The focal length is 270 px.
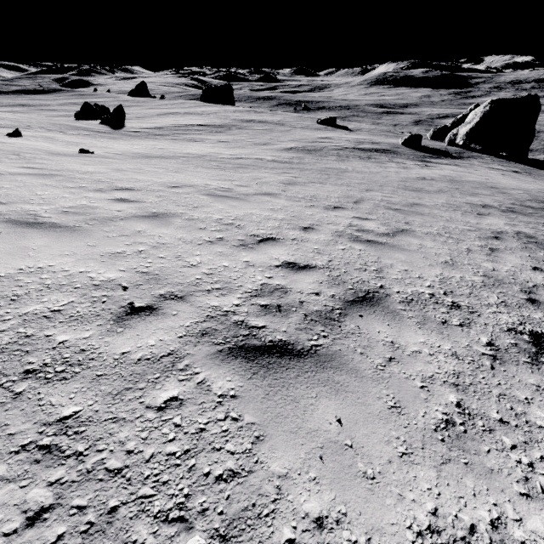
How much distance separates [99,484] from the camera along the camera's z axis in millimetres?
1449

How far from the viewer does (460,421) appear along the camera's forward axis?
2.24 m

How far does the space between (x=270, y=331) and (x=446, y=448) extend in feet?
5.48

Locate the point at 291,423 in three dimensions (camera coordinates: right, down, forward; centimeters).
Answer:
(14, 109, 195)

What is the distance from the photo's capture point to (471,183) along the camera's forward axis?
1548cm

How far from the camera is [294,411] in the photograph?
2033mm

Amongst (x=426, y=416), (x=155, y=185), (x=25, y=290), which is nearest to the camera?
(x=426, y=416)

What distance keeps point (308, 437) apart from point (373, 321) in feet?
5.89

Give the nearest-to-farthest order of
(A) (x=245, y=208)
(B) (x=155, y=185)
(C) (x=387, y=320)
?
(C) (x=387, y=320), (A) (x=245, y=208), (B) (x=155, y=185)

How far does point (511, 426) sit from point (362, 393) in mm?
1277

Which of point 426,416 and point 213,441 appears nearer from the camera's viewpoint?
point 213,441

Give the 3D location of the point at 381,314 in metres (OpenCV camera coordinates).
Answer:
(1.38, 0.54, 3.45)

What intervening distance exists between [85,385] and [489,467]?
9.57 ft

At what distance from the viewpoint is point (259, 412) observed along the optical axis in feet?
6.48

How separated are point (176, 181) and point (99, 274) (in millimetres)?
5990

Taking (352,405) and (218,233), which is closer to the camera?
(352,405)

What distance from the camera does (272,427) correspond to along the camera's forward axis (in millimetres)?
1898

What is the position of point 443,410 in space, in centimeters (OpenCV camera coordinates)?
(145, 117, 230)

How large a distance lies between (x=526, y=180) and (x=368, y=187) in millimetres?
15976

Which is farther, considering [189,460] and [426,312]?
[426,312]

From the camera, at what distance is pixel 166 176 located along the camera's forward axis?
901 centimetres

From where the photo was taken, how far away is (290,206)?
765 centimetres

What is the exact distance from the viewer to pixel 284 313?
316cm
